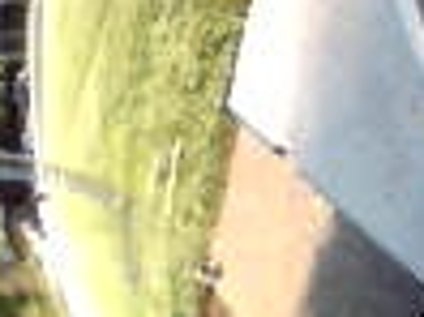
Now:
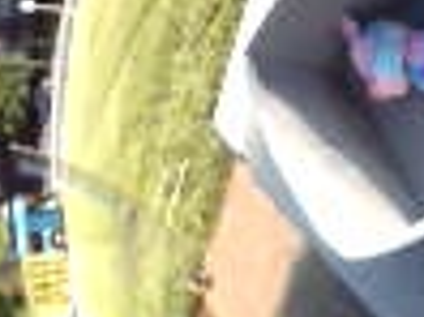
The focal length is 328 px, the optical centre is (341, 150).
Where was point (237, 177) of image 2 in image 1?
[239, 155]
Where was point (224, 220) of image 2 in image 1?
[228, 203]
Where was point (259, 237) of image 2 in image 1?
[270, 218]
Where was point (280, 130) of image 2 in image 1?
out of view
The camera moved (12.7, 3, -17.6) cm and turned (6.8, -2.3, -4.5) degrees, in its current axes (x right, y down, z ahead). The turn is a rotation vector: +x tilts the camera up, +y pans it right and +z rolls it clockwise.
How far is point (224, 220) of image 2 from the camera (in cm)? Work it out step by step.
Match in image 1: (228, 203)
Lens distortion: too large to triangulate
Estimated depth ~ 173.5 cm
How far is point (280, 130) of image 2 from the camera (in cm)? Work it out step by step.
Match in image 1: out of view, so can't triangulate
Estimated depth ~ 30.3 cm
